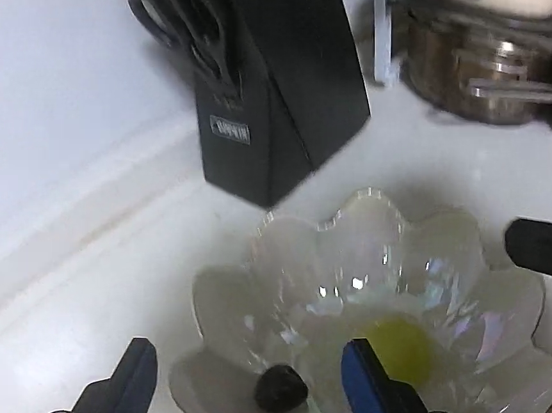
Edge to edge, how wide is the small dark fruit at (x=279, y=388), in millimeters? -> 28 millimeters.
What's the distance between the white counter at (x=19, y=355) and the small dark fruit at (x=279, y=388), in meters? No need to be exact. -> 0.21 meters.
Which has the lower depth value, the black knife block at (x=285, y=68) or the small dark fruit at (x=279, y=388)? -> The small dark fruit.
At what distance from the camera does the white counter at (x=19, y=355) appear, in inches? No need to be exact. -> 11 inches.
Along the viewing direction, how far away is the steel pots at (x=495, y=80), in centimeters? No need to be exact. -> 33 centimeters.
